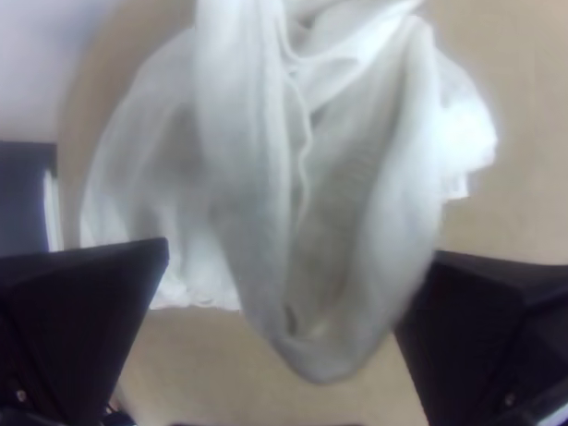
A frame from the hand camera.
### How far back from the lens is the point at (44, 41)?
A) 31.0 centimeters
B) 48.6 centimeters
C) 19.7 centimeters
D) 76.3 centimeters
B)

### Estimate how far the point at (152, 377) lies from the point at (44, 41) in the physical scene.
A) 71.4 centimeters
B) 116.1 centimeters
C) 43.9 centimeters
A)

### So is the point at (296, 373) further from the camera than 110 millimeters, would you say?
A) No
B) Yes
B)

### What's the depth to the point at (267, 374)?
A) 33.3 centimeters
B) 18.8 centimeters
B)

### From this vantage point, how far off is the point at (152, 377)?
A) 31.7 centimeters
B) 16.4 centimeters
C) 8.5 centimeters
A)

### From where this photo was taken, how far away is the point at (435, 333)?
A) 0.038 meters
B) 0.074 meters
B)

